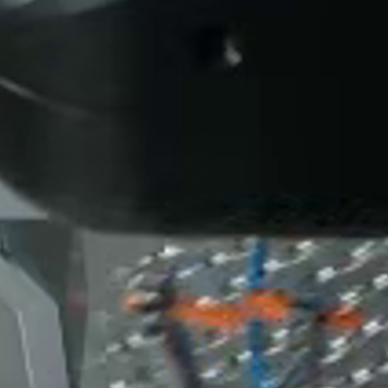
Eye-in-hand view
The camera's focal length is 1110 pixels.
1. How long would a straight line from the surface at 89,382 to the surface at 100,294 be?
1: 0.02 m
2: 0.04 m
2
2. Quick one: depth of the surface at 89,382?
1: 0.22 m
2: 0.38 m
2
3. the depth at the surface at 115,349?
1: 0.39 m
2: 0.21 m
1
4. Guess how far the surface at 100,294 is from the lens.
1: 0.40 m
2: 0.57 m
1
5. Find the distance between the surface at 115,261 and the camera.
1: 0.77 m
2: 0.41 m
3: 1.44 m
2
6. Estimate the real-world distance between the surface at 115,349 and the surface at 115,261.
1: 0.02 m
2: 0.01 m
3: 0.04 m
3
